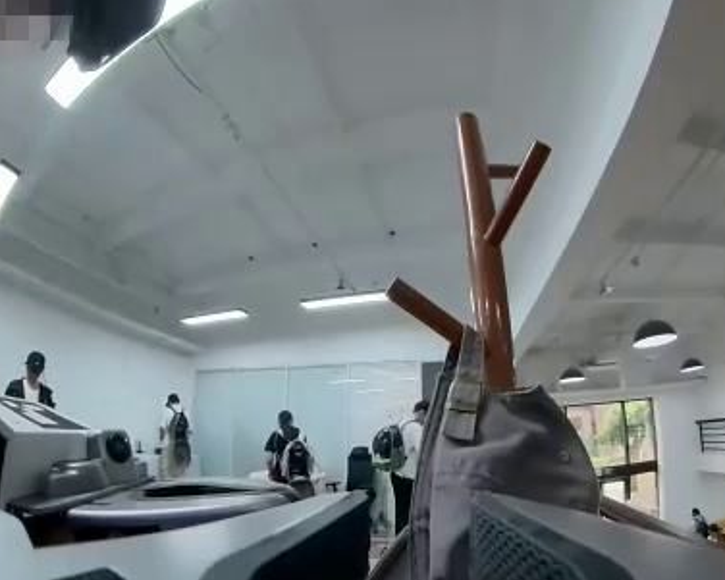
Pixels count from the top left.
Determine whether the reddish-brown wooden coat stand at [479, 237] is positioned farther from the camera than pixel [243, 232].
no
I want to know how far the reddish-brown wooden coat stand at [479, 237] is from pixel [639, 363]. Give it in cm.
The estimated distance from pixel [639, 363] to the reddish-brown wooden coat stand at [479, 237] is 684.3 centimeters.
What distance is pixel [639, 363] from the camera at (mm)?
In this image, the depth of pixel [639, 363] is roughly 4175 millimeters.
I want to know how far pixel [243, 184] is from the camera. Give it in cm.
In camera coordinates, pixel [243, 184] has a depth of 312.4 centimeters.
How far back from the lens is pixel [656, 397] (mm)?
The distance from the camera to pixel [656, 397] is 4684 millimeters.
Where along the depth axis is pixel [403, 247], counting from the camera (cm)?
The z-distance from the camera to pixel [403, 247] is 391.4 centimeters.
